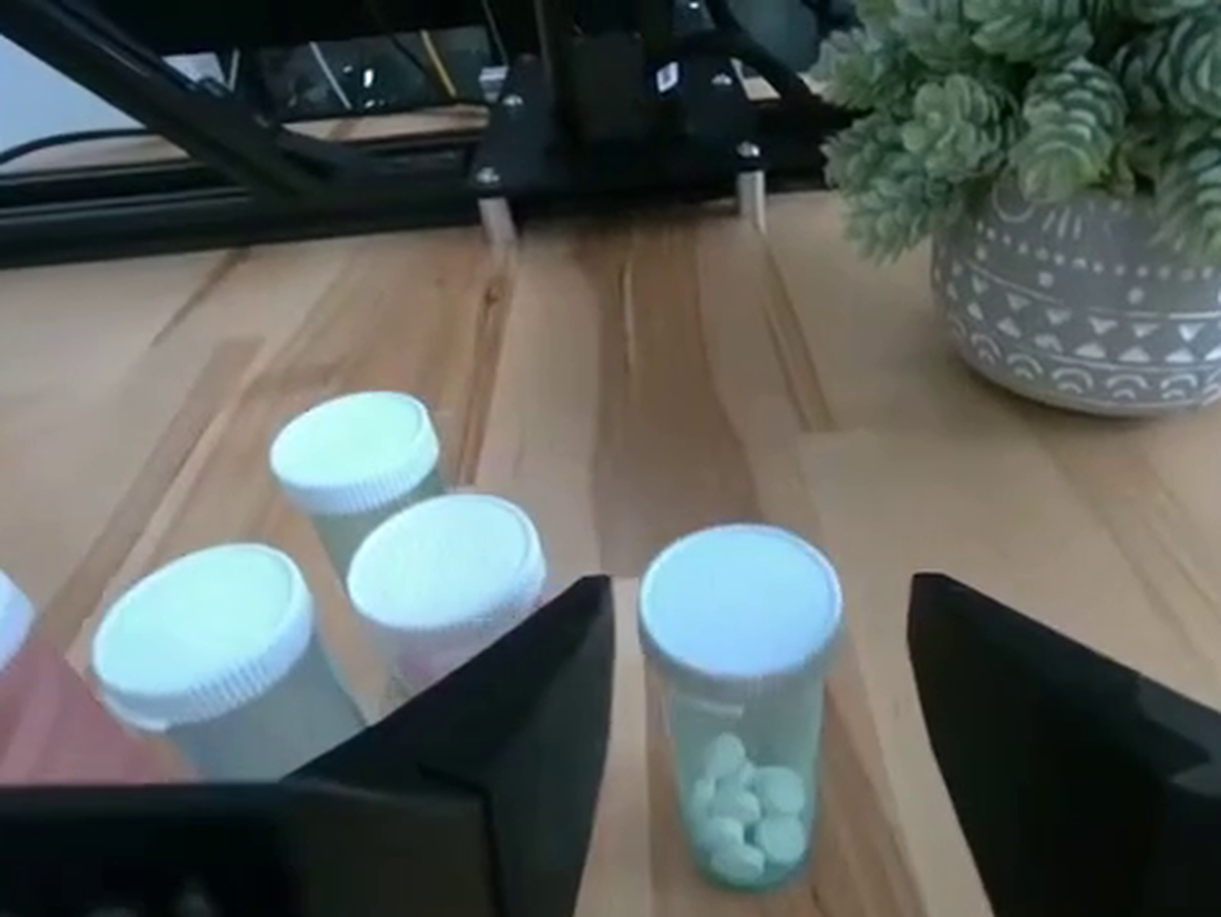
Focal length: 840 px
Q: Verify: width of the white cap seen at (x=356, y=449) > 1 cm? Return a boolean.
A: True
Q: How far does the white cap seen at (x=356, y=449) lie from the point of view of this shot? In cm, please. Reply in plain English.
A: It's roughly 13.9 cm from the lens.
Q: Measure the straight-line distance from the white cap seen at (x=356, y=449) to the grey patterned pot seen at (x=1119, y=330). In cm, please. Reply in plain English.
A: That's roughly 16.8 cm.
